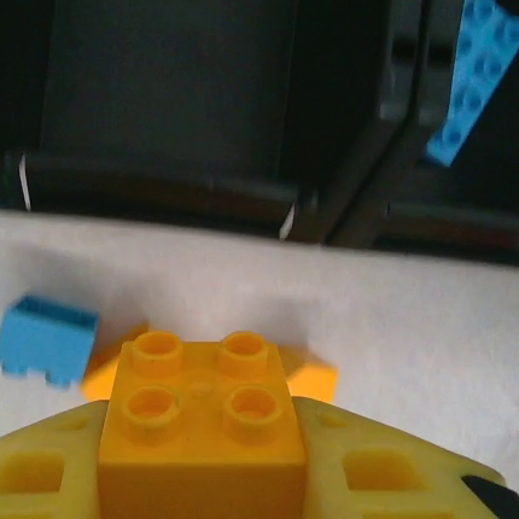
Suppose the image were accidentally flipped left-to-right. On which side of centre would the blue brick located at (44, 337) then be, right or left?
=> right
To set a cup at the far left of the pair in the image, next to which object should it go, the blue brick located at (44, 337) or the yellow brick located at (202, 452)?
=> the blue brick
